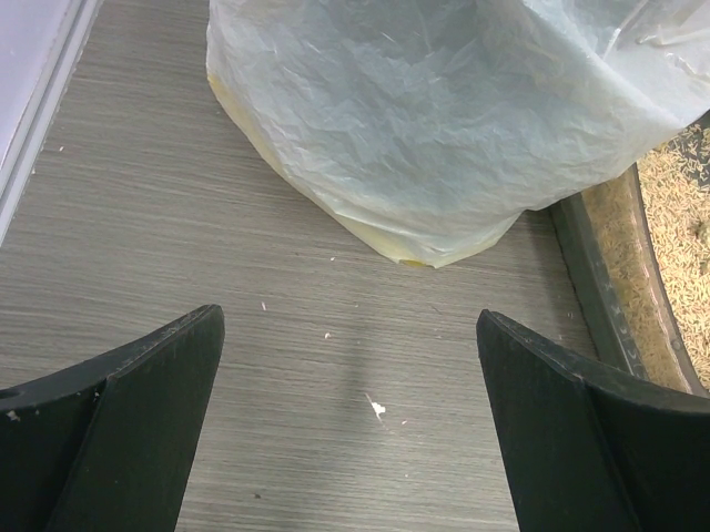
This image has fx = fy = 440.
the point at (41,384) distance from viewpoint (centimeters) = 8
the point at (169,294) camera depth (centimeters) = 34
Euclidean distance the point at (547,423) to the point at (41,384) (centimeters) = 10
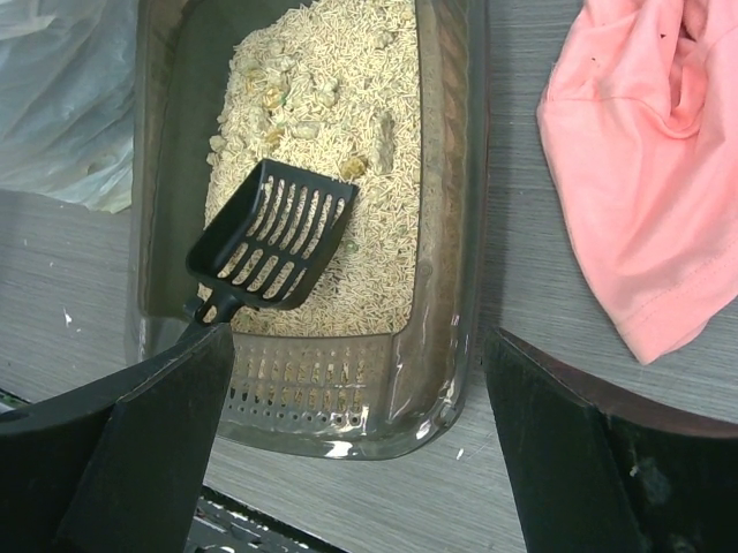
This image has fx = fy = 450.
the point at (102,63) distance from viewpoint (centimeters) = 33
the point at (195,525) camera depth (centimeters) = 39
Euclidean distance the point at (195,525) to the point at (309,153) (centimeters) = 33
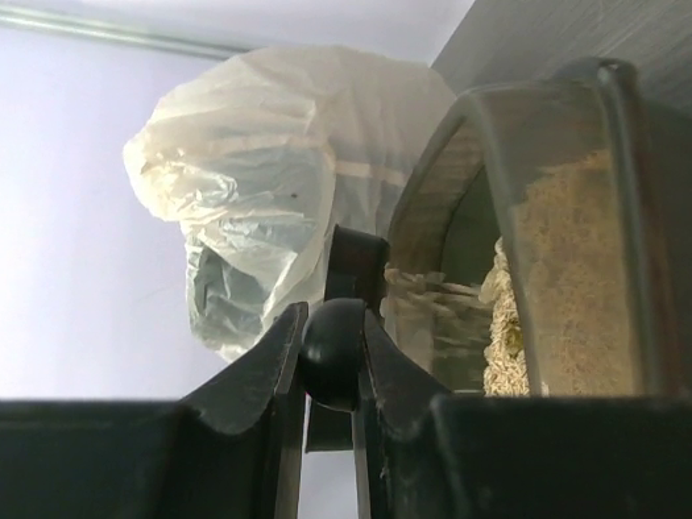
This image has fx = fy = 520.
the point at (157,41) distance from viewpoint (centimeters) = 90
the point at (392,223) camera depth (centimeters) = 40
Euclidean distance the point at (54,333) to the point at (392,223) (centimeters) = 71
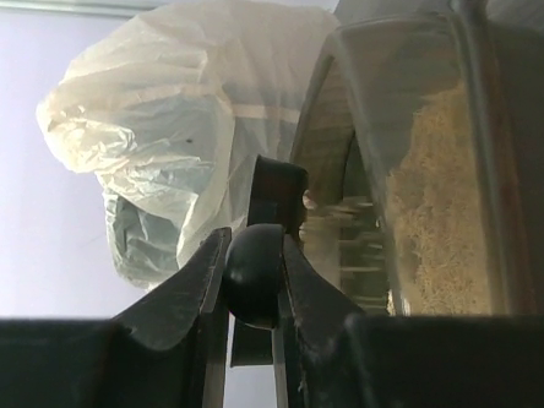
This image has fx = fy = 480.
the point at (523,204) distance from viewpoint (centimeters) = 18
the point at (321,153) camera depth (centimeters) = 40
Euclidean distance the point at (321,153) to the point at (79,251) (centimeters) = 65
